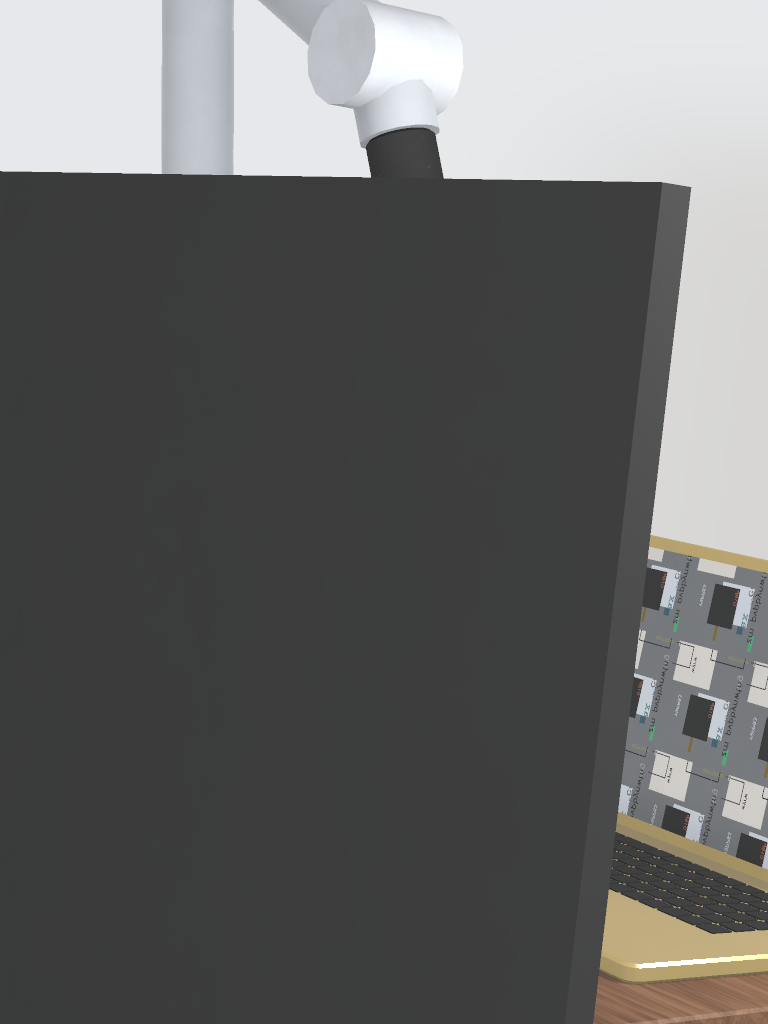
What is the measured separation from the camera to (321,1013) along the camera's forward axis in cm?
137.9

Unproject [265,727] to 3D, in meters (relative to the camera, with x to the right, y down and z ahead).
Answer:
(-0.075, 0.137, 1.444)

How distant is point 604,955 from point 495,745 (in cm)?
16.8

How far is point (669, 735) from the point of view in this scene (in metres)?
1.66

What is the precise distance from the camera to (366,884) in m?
1.35

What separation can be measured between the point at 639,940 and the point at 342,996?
182 mm

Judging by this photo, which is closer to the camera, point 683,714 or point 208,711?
point 208,711

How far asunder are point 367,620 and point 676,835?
0.40 m

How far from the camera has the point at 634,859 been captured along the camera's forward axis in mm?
1576

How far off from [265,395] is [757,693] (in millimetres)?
417

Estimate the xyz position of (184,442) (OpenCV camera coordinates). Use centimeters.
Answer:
(-13.6, -4.7, 154.2)

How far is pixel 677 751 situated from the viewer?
1653mm

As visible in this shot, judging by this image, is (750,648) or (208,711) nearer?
(208,711)

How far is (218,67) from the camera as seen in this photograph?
2.20 meters

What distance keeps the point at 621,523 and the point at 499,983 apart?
267 millimetres

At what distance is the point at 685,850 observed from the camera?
162.7 centimetres

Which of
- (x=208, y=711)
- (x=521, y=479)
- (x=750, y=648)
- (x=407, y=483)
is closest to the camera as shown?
(x=521, y=479)

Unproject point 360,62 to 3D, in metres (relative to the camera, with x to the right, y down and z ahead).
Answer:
(-0.020, -0.380, 1.914)

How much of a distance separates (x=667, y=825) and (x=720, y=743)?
7.8cm

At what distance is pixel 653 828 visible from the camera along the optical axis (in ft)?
5.45

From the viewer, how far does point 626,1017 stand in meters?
1.25

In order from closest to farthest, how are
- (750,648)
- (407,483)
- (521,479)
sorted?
(521,479), (407,483), (750,648)
